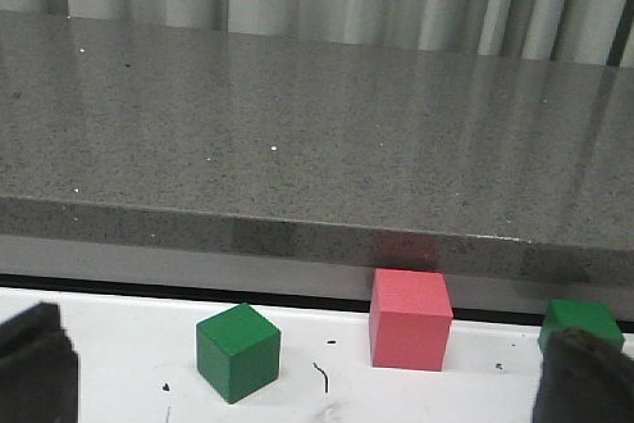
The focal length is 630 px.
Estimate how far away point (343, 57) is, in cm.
100.9
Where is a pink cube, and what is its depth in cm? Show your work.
Pixel: (411, 309)
Opposite edges: (407, 368), (414, 271)
Size in pixels = √((414 − 407)² + (368 − 271)²) = 97 px
Physical size ≈ 8.2 cm
Distance from the camera = focal length × physical size ÷ size in pixels = 630 × 8.2 ÷ 97 = 53.3 cm
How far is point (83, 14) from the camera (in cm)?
106.7
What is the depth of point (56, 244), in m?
0.565
